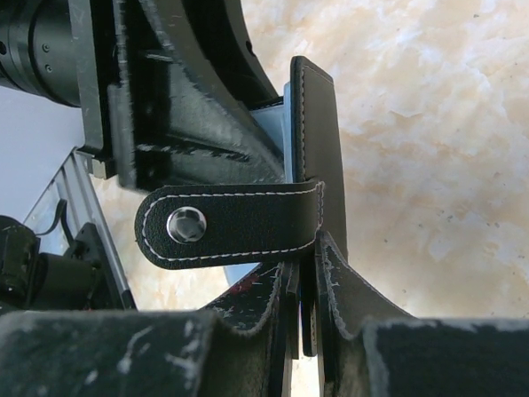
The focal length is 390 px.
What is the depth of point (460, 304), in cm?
22.2
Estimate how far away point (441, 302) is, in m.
0.23
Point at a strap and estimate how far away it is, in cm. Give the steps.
Position in the image: (205, 226)
Endpoints: (135, 228), (320, 222)
Span in pixels = sqrt((320 - 135)**2 + (228 - 222)**2) = 185 px
Actual span ~ 4.9 cm
Distance from the camera = focal length * actual span / span in pixels = 390 * 4.9 / 185 = 10.3 cm
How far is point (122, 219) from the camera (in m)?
0.48
